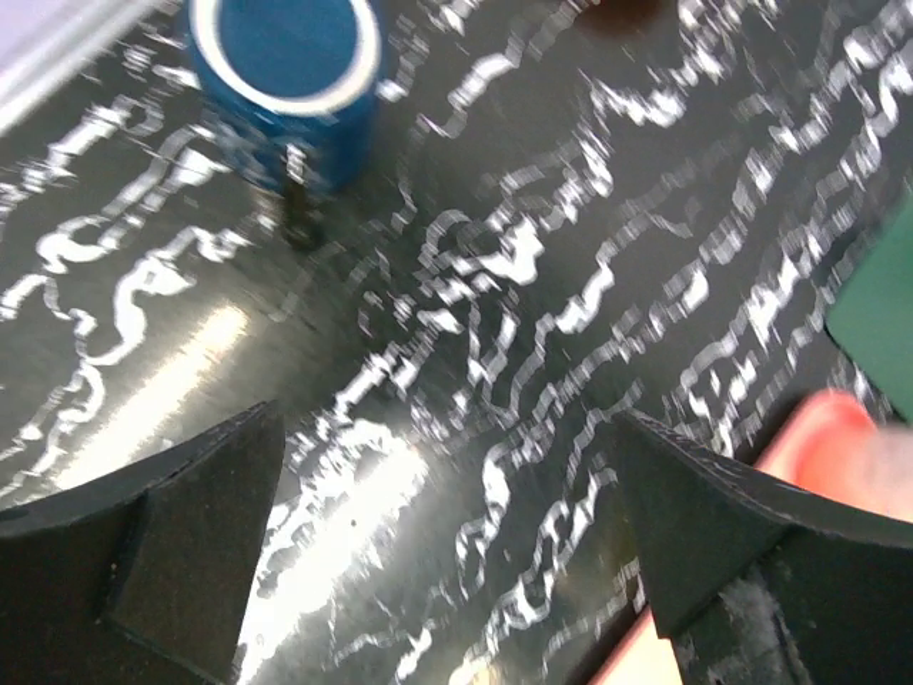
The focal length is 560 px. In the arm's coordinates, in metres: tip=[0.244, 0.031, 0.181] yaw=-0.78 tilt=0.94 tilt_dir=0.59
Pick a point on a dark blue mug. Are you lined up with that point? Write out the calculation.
Dark blue mug: at (287, 67)
Spot straight below the gripper: (373, 393)
Gap right in the image ≈ -0.049 m
Gap up in the image ≈ 0.136 m
Image right, in the arm's axes = (cos(yaw), sin(yaw)) = (cos(-0.78), sin(-0.78)) = (0.711, -0.703)
Image up, in the arm's axes = (-sin(yaw), cos(yaw)) = (0.703, 0.711)
Move = gap right × image right + gap up × image up = -0.049 × (0.711, -0.703) + 0.136 × (0.703, 0.711) = (0.061, 0.131) m
New position = tip + move = (0.244, 0.031) + (0.061, 0.131) = (0.305, 0.162) m
Distance to move = √(0.061² + 0.131²) = 0.145 m
Lined up (within 0.02 m)? 0.145 ≥ 0.02, so no
